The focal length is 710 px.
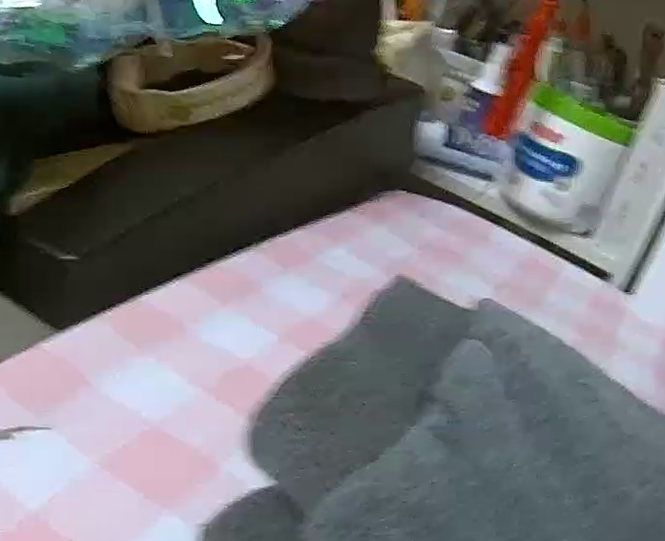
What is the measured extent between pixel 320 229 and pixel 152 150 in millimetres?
101

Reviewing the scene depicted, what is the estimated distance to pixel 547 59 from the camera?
0.60 metres

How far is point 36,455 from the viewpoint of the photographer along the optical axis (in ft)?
0.60

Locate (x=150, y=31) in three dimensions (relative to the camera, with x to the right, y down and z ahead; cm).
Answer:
(-8.6, -11.9, 32.6)

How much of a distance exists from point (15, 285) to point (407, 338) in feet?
0.64

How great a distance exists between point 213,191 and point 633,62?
523mm

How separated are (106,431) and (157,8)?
0.715 ft

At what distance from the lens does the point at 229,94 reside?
38.1 cm

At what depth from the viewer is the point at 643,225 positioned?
0.52 m

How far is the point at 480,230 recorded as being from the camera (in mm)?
482

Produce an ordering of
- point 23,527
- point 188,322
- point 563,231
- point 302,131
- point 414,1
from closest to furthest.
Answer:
point 23,527 < point 188,322 < point 302,131 < point 563,231 < point 414,1

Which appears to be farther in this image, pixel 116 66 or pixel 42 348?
pixel 116 66

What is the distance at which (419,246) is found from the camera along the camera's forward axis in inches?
16.59

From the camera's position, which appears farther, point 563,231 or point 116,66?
point 563,231

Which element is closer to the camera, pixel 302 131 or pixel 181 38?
pixel 181 38

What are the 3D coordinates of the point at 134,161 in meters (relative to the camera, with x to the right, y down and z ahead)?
(-0.097, -0.056, 0.343)

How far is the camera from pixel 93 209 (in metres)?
0.31

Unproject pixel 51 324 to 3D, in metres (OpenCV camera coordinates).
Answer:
(-0.122, 0.020, 0.293)

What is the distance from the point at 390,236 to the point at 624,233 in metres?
0.23

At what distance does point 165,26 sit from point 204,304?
163mm

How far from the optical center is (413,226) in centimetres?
44.9

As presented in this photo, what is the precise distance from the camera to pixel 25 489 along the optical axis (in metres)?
0.17

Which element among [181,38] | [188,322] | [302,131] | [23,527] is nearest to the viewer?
[23,527]
